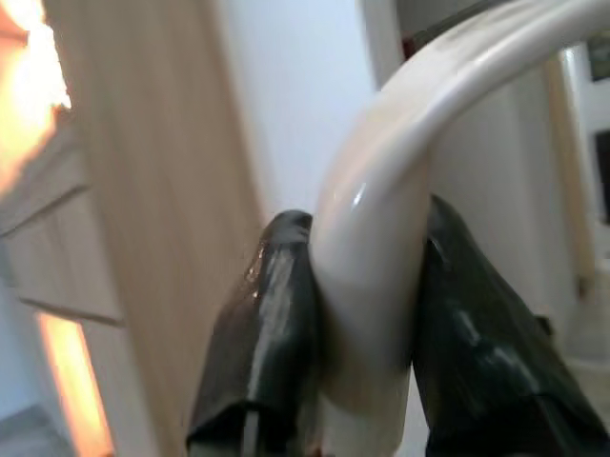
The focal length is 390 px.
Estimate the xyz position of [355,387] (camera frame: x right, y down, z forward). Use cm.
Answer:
(0.9, 3.2, 7.4)

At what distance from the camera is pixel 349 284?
0.064m

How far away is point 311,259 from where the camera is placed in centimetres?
6.7

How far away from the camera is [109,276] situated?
2.658ft

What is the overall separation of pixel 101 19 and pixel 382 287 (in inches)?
39.91

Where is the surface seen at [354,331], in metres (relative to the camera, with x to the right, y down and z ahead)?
(0.008, 0.020, 0.068)

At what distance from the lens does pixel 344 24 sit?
803mm

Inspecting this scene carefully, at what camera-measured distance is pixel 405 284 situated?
6.4cm

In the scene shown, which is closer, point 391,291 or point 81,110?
point 391,291

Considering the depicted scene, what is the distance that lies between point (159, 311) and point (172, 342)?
0.077 m

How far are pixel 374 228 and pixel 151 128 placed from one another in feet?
3.068

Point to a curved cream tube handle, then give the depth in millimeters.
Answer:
(380,238), 60 millimeters

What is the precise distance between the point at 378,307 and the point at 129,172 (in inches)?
35.06

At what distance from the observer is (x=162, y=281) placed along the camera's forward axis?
0.863m

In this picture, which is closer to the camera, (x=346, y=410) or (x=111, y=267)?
(x=346, y=410)

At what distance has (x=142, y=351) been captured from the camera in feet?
2.688

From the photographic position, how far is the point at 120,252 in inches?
32.17
